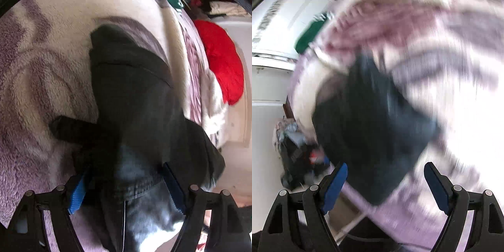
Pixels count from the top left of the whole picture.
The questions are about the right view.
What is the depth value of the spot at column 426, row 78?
7.7 in
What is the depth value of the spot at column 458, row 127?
6.7 in
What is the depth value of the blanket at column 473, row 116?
6.1 in
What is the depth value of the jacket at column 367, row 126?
10.0 in
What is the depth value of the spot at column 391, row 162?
9.0 in
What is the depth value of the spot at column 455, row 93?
6.7 in
